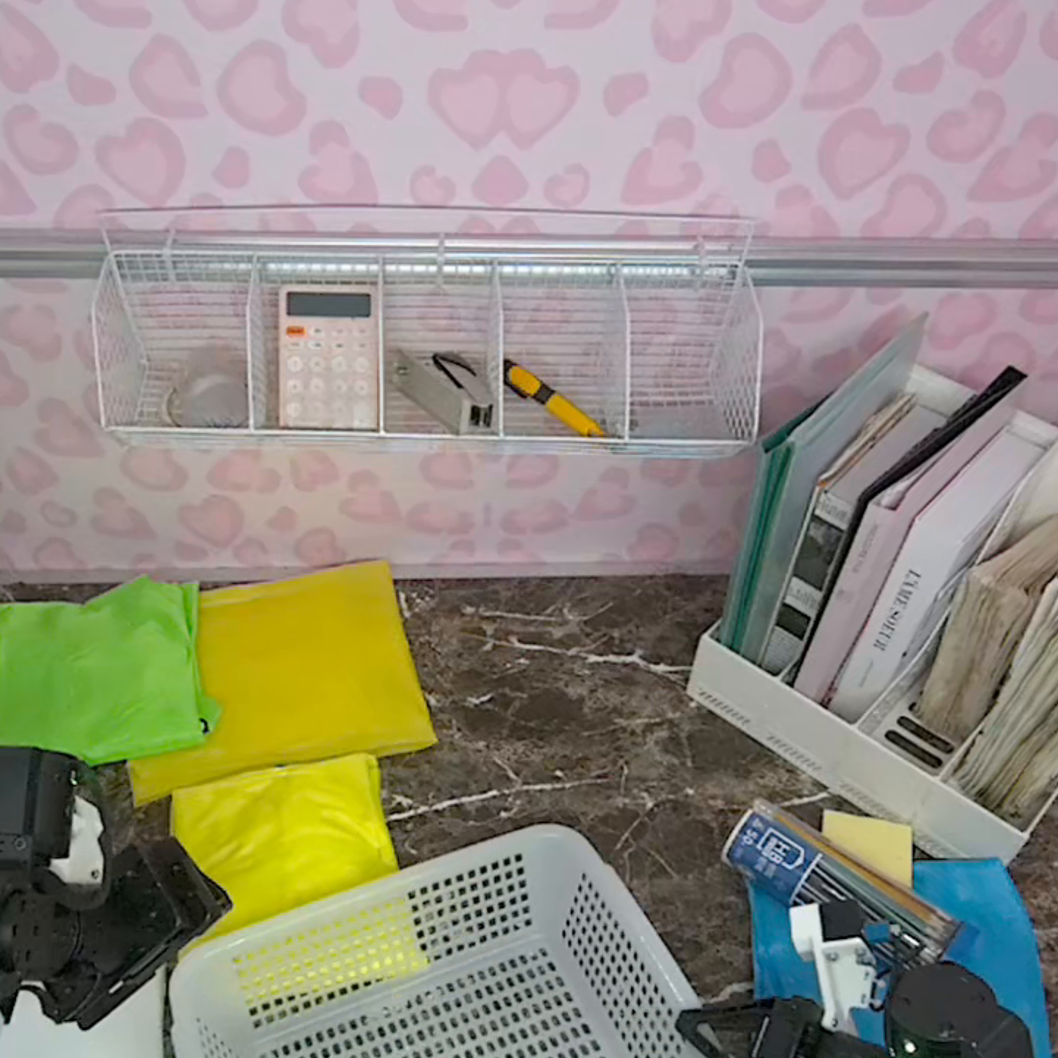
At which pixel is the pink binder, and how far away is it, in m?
(922, 542), 0.903 m
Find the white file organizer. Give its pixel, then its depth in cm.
(922, 564), 90.7 cm
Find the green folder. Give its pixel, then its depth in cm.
(796, 451), 88.2 cm
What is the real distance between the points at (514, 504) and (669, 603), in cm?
20.3
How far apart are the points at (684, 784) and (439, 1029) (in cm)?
34.3
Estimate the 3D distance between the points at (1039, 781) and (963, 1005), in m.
0.43
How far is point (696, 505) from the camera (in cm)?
121.3
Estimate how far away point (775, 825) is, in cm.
94.1
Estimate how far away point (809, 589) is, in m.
1.01
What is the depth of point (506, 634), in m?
1.18
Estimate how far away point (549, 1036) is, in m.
0.88
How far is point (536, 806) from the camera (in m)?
1.04
